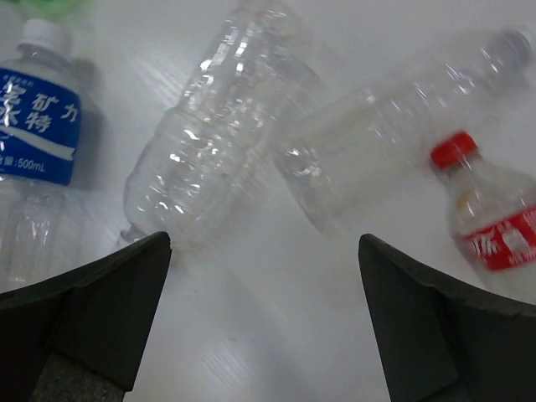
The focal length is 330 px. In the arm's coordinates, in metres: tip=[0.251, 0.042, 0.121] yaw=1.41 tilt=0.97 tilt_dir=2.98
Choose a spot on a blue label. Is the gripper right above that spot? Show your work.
Blue label: at (39, 110)
Going straight down, the gripper lands at: (269, 237)
Offset right in the image ~ -0.151 m
Offset up in the image ~ 0.083 m
Image right, in the arm's axes = (cos(yaw), sin(yaw)) = (cos(1.41), sin(1.41)) = (0.160, 0.987)
Image up, in the arm's axes = (-sin(yaw), cos(yaw)) = (-0.987, 0.160)
Move = offset right * image right + offset up * image up = -0.151 * (0.160, 0.987) + 0.083 * (-0.987, 0.160) = (-0.106, -0.136) m
Goal = tip + move = (0.251, 0.042) + (-0.106, -0.136) = (0.145, -0.094) m
Distance to move = sqrt((-0.106)**2 + (-0.136)**2) = 0.172 m
Lined up (within 0.02 m)? 0.172 >= 0.02, so no
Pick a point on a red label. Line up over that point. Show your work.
Red label: at (503, 246)
Going straight down, the gripper lands at: (269, 237)
Offset right in the image ~ 0.155 m
Offset up in the image ~ -0.006 m
Image right, in the arm's axes = (cos(yaw), sin(yaw)) = (cos(1.41), sin(1.41)) = (0.160, 0.987)
Image up, in the arm's axes = (-sin(yaw), cos(yaw)) = (-0.987, 0.160)
Move = offset right * image right + offset up * image up = 0.155 * (0.160, 0.987) + (-0.006) * (-0.987, 0.160) = (0.031, 0.152) m
Goal = tip + move = (0.251, 0.042) + (0.031, 0.152) = (0.282, 0.194) m
Distance to move = sqrt(0.031**2 + 0.152**2) = 0.155 m
Lined up already (within 0.02 m)? 0.155 >= 0.02, so no
